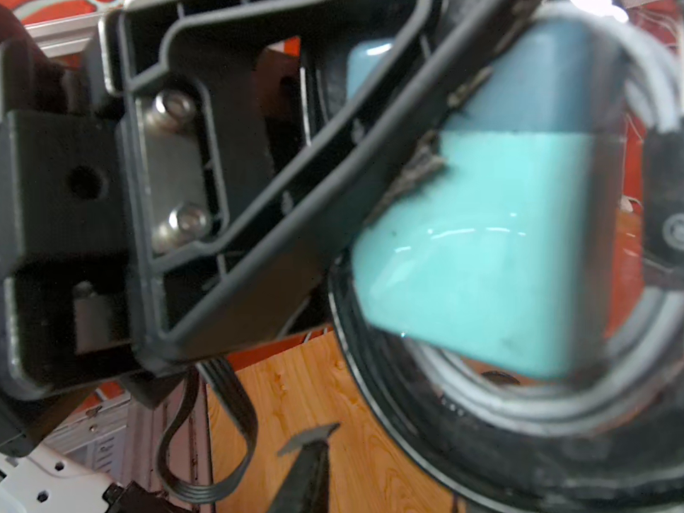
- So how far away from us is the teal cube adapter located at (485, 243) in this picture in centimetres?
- 6.7 centimeters
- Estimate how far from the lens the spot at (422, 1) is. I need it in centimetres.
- 6.1 centimeters
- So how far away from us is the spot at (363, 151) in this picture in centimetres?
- 6.9 centimeters
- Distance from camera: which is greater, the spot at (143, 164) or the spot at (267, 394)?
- The spot at (267, 394)
